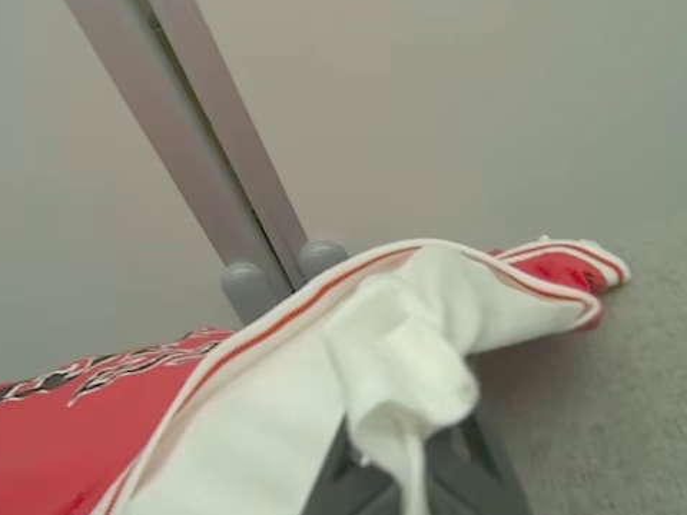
Operator: need distance the spot at pixel (153, 50) to the slanted metal post at (149, 47)
Measure in centimeters. Use a full sentence.
Robot: The straight-line distance between the spot at pixel (153, 50) and the slanted metal post at (149, 47) is 0.3 cm.
Operator: Depth to the spot at pixel (308, 156), please. Measure in centimeters. Use a full sentence.
Robot: In this image, the depth of the spot at pixel (308, 156) is roughly 52.9 cm.
Operator: distance camera the slanted metal post at (149, 47)
Measure in centimeters. Use a full sentence.
Robot: Judging by eye, the slanted metal post at (149, 47) is 49.5 cm from the camera.
Operator: Guess how far the spot at pixel (95, 82) is from the lens. Measure in centimeters. Use a full sentence.
Robot: Judging by eye, the spot at pixel (95, 82) is 50.5 cm from the camera.
Operator: If I drew a straight line from the spot at pixel (308, 156) to the spot at pixel (251, 150), how long would it be in centimeters? Use a full sentence.
Robot: The estimated distance from the spot at pixel (251, 150) to the spot at pixel (308, 156) is 4.2 cm.
Operator: Estimate, in the real 3D scene, the distance from the spot at pixel (95, 82) to the spot at pixel (681, 256). Measure in centimeters. Use a full sentence.
Robot: The distance from the spot at pixel (95, 82) to the spot at pixel (681, 256) is 41.1 cm.
